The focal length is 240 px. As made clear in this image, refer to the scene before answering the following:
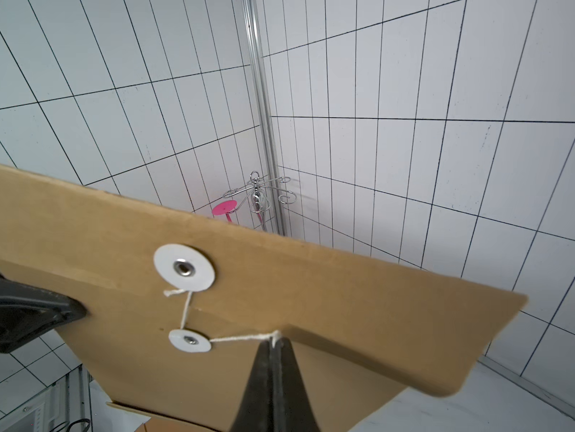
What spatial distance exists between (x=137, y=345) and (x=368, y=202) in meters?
0.579

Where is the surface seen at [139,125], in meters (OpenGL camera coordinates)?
(-0.368, 0.208, -0.574)

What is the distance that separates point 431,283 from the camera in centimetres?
7.9

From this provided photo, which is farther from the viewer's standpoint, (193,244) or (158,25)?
(158,25)

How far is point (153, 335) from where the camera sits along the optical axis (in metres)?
0.147

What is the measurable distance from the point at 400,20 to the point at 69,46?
63.2 centimetres

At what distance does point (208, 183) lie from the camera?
2.435 feet

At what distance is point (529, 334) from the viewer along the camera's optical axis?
1.551 ft

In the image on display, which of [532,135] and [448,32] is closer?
[532,135]

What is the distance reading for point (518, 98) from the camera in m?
0.361

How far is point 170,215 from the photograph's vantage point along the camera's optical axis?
0.083 metres

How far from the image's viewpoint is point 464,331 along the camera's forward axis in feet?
0.277

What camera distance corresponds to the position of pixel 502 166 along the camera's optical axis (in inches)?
15.82

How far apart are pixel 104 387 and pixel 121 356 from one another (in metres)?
0.103

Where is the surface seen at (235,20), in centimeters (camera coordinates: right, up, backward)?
(-14.6, 50.8, -66.5)

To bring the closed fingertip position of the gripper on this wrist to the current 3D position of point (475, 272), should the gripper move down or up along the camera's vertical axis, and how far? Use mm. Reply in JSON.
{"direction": "down", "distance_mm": 53}

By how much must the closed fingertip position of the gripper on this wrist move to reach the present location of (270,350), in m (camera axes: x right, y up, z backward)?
(-0.001, 0.006, 0.010)

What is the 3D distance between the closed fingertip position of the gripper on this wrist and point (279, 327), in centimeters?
1.1

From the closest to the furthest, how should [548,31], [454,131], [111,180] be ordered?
[548,31] < [454,131] < [111,180]

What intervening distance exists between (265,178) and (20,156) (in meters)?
0.628

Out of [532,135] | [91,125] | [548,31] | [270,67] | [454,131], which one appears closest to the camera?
[548,31]

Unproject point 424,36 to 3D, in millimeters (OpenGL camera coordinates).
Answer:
(227, 278, -416)

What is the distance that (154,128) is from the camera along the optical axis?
1.967 feet

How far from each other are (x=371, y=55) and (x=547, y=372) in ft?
2.130

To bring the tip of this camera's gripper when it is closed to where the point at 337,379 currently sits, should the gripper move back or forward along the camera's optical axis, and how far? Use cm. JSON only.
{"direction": "forward", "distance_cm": 2.4}

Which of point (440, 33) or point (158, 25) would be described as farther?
point (158, 25)

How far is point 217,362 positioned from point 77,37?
644 millimetres
